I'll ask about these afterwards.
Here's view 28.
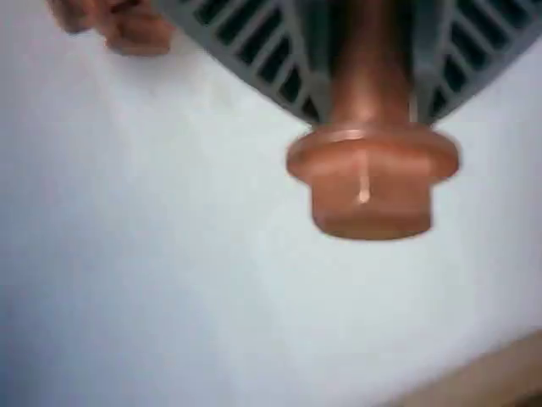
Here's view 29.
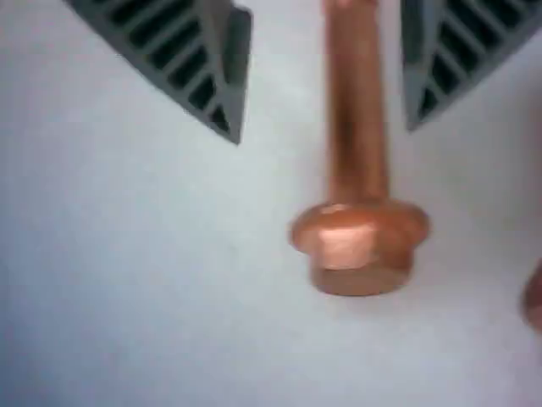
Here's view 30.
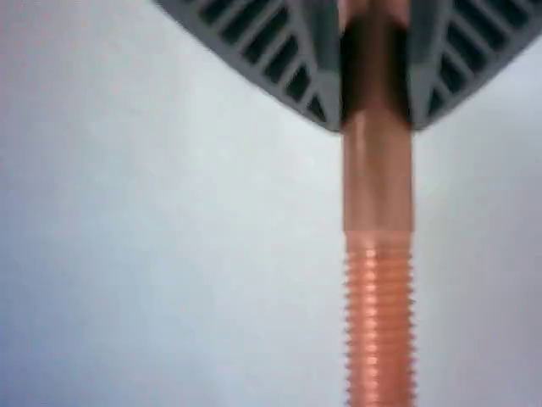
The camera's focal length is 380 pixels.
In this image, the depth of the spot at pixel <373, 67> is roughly 79 millimeters.
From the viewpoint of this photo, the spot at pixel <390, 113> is 80 millimeters away.
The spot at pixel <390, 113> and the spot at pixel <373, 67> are 10 millimeters apart.
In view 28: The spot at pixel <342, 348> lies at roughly 227 millimeters from the camera.
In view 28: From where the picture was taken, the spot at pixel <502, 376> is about 222 millimeters away.
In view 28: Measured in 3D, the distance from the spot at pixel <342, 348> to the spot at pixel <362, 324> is 19 millimeters.
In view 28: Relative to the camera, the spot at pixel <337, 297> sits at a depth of 223 millimeters.
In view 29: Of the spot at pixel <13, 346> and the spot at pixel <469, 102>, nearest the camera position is the spot at pixel <469, 102>.
